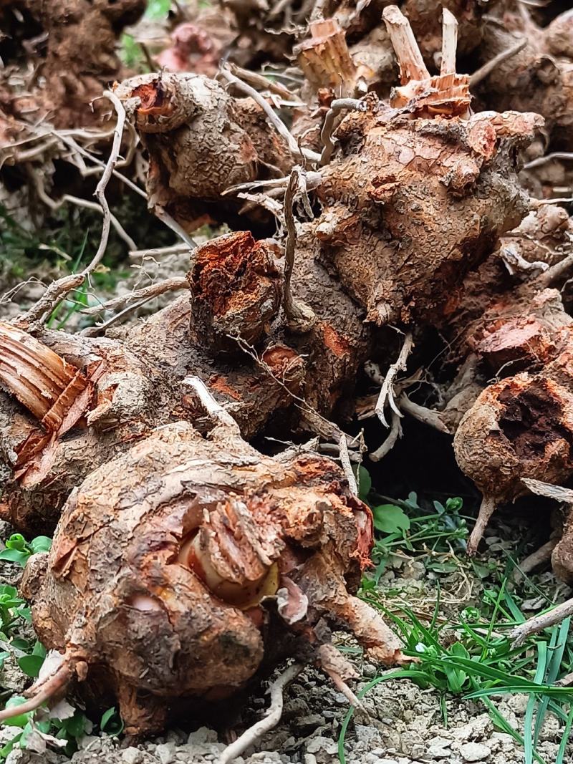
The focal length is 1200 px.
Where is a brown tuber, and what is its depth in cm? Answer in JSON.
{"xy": [202, 571], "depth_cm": 42.8}
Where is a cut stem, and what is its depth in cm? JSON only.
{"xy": [404, 45], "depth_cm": 61.5}
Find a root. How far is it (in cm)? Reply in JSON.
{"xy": [79, 278], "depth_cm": 54.9}
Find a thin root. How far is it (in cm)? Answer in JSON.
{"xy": [389, 382], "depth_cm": 55.1}
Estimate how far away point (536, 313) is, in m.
0.60
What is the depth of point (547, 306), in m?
0.60
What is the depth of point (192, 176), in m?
0.62
